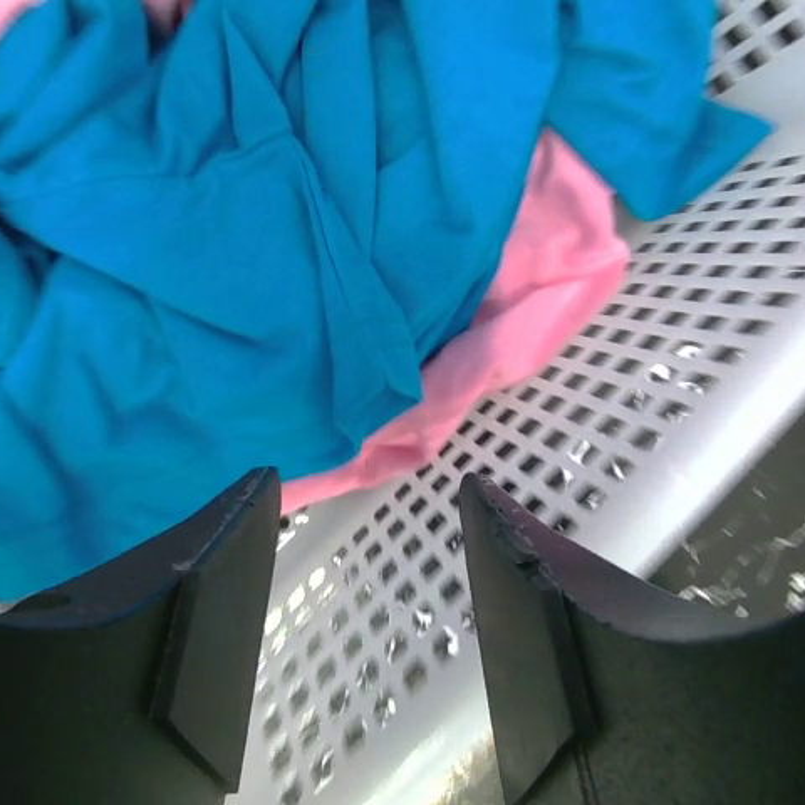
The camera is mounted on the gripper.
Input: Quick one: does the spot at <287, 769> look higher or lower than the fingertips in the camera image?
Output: In the camera image, the spot at <287, 769> appears lower than the fingertips.
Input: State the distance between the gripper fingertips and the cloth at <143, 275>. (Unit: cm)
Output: The cloth at <143, 275> is 8.1 cm away.
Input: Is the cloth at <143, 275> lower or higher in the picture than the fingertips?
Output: The cloth at <143, 275> is higher in the picture.
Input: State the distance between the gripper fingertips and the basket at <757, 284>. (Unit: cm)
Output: The basket at <757, 284> is 12.0 cm away.
